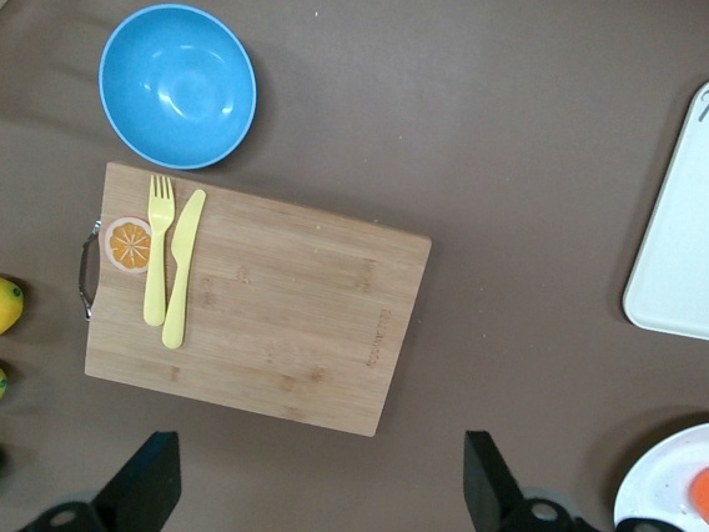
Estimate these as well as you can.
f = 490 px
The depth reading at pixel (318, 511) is 23.4in.
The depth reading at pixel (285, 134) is 18.5in.
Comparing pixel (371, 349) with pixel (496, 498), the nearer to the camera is pixel (496, 498).
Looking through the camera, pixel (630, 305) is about 20.4in away.
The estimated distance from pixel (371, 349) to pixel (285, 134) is 9.4in.
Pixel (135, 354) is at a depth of 20.6in.
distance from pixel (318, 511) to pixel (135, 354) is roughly 11.5in
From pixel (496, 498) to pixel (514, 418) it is 19.1in.
